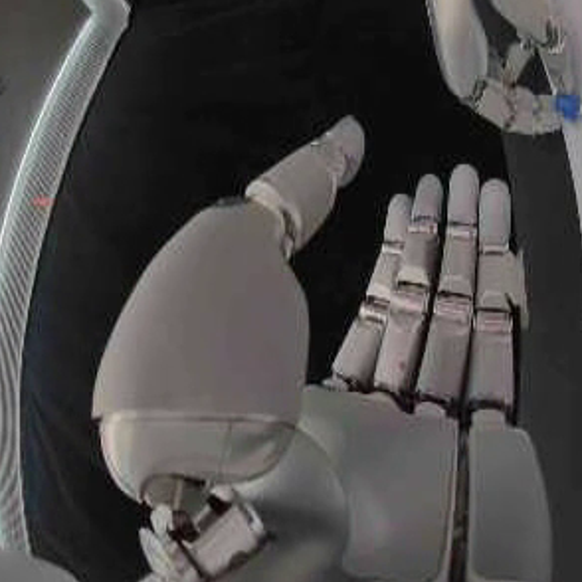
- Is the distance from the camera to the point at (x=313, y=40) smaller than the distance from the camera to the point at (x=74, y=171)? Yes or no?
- yes
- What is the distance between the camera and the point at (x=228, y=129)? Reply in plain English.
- The camera is 30.8 inches from the point at (x=228, y=129).
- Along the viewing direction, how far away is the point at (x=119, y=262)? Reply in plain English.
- Approximately 32.7 inches.
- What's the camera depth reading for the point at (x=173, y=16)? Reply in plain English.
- Looks like 41.2 inches.
